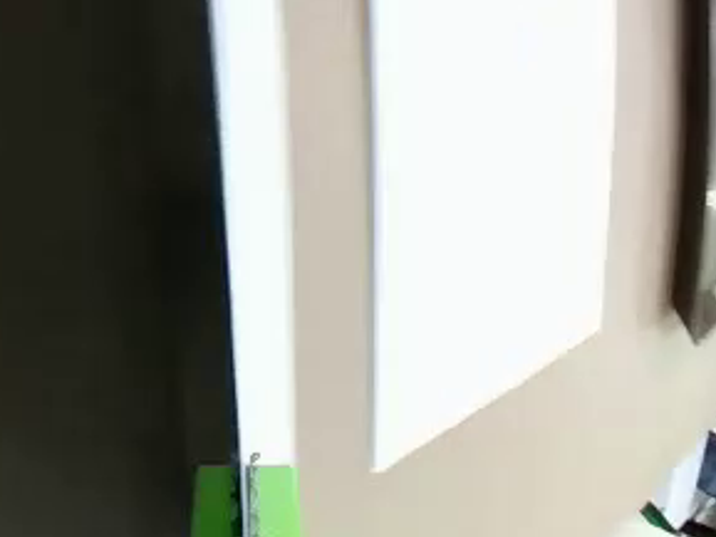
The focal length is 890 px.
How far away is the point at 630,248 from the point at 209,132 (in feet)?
1.236

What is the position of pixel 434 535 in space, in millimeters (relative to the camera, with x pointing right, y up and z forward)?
(43, -141, 460)

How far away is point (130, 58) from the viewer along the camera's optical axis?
249 millimetres

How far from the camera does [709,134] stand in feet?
1.911

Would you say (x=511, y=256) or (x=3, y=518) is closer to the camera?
(x=3, y=518)

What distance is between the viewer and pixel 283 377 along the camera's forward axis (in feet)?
1.104

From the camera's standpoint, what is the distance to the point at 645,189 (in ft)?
1.893

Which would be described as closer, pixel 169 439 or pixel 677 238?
pixel 169 439

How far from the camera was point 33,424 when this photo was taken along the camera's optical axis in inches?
9.87

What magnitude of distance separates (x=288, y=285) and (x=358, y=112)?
7.1 centimetres

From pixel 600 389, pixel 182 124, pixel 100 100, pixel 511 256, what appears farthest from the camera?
pixel 600 389

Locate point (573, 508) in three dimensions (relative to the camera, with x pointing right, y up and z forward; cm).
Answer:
(15.6, -16.8, 60.8)

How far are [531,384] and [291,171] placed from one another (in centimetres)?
24.5

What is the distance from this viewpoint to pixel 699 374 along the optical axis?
2.567 ft

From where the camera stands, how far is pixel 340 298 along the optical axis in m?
0.352

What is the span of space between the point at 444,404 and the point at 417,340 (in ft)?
0.162

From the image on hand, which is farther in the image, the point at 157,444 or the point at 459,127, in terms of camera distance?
the point at 459,127

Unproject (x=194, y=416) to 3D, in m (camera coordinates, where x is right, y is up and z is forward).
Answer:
(-0.056, -0.051, 0.301)

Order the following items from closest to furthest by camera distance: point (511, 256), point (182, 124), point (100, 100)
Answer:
point (100, 100) → point (182, 124) → point (511, 256)

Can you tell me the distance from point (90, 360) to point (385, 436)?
0.171 m

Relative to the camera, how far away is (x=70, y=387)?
10.16 inches

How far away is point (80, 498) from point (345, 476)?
0.141m

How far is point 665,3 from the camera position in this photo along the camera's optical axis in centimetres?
55.5
